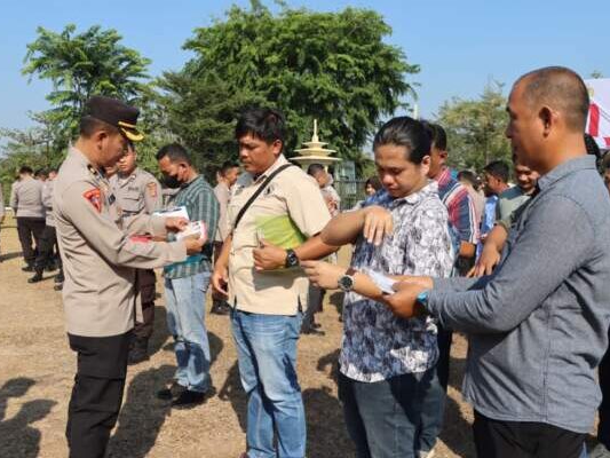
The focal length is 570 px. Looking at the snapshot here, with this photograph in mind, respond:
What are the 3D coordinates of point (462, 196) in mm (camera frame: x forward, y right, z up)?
(4018, 1094, 226)

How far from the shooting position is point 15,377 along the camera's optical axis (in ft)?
16.8

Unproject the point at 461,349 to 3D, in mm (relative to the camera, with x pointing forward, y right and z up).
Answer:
(6314, 1707, -1317)

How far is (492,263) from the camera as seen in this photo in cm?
283

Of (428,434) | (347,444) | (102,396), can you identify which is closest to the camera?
(102,396)

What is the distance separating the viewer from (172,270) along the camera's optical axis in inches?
174

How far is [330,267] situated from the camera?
6.49 feet

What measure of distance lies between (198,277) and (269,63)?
30520 mm

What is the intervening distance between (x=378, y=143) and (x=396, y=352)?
2.68ft

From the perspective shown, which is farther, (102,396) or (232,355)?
(232,355)

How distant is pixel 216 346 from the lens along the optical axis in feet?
20.3

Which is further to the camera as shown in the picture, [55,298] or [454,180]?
[55,298]

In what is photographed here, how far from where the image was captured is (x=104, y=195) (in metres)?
2.83

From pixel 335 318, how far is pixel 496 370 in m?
6.07

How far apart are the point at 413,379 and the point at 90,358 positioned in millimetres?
1590

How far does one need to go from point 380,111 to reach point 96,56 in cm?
1731

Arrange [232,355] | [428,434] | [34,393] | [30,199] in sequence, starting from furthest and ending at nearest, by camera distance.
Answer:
[30,199] → [232,355] → [34,393] → [428,434]

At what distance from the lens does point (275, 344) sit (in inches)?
122

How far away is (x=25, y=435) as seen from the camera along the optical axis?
392 centimetres

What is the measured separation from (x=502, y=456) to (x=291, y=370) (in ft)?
5.31

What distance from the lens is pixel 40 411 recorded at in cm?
436

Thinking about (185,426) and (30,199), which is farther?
(30,199)

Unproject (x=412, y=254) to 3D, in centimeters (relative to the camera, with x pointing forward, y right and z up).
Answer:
(218, 41, -10)
